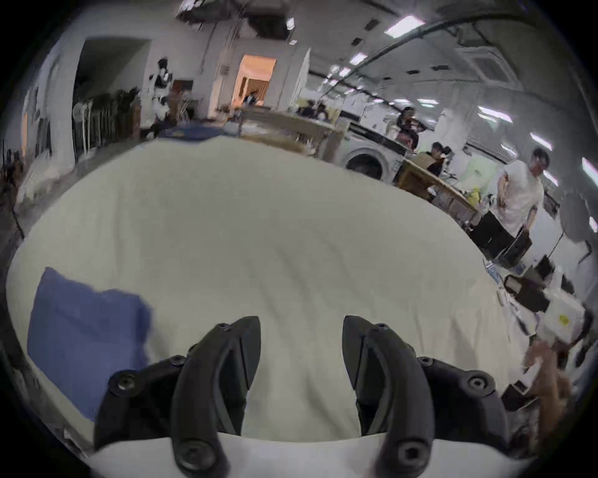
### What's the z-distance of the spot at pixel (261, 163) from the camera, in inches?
23.2

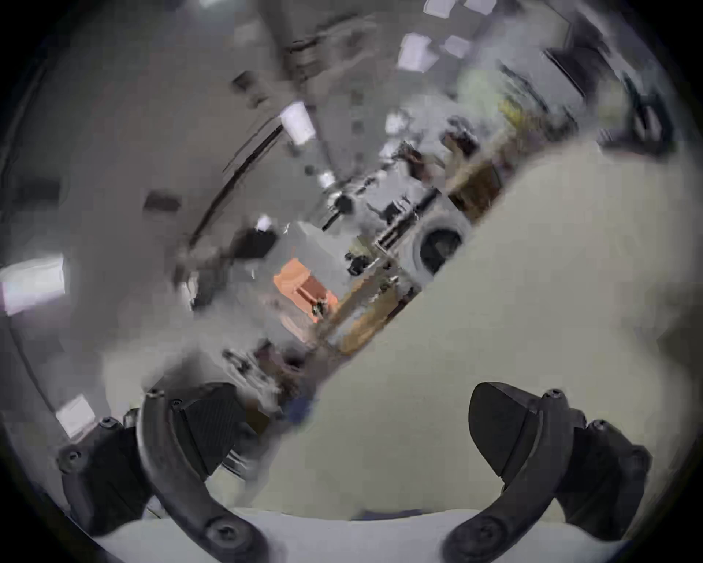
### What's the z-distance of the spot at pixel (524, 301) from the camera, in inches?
12.5

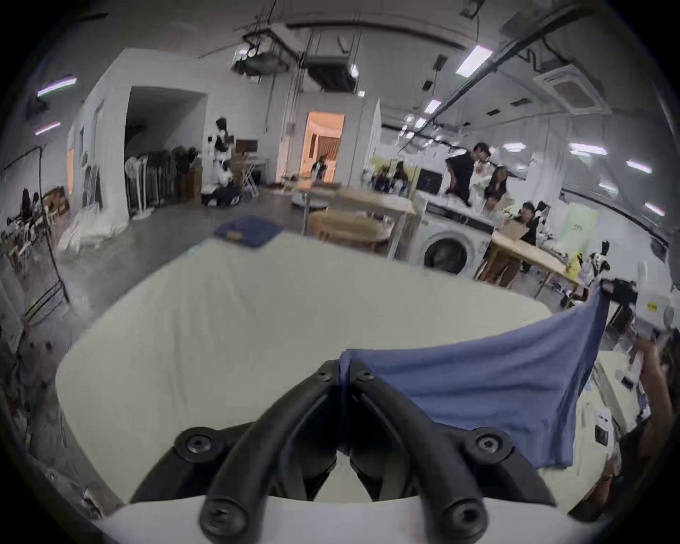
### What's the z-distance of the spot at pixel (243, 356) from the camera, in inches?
15.0

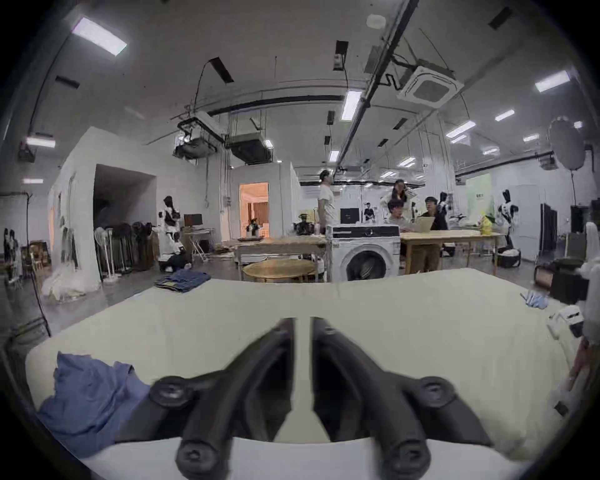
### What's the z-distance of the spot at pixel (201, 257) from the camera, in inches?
161.5

